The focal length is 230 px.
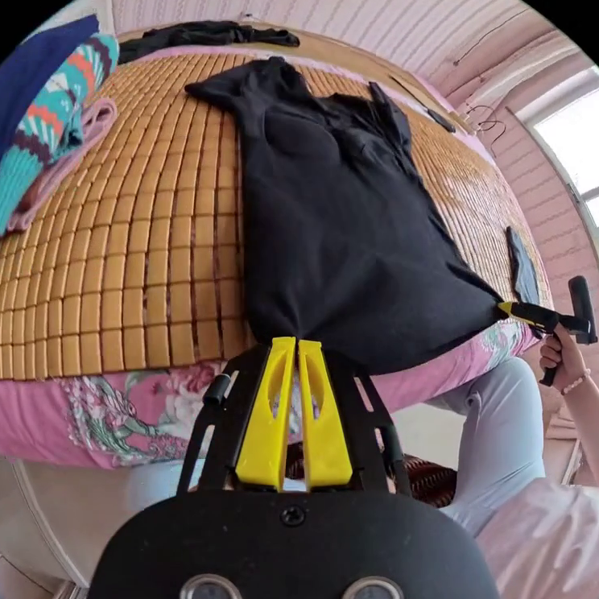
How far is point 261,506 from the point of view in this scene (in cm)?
4.0

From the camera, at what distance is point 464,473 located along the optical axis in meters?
0.26

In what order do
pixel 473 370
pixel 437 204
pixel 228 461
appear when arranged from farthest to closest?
pixel 437 204 > pixel 473 370 > pixel 228 461

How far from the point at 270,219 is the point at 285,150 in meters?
0.13

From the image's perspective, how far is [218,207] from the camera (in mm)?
240

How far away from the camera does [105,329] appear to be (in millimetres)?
167

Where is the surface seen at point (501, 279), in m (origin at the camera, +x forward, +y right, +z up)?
(0.448, 0.518, 0.074)

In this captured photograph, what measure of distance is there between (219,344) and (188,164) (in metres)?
0.23

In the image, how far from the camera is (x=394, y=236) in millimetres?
309

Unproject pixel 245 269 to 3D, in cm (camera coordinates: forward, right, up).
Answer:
(22.2, -5.4, 3.1)

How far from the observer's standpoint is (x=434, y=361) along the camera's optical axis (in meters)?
0.28

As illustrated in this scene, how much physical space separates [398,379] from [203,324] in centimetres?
23.6

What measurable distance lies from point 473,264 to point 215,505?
1.784ft

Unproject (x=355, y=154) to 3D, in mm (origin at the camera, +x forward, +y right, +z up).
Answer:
(336, 90, 243)

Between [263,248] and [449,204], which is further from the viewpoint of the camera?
[449,204]

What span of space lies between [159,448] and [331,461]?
204 mm

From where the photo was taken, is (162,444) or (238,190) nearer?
(162,444)

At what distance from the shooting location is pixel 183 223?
0.22 meters

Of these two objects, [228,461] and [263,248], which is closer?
[228,461]

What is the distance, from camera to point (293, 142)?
0.934ft

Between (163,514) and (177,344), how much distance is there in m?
0.17

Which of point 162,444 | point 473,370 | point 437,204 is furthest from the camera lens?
point 437,204

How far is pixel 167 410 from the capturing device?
0.556 feet
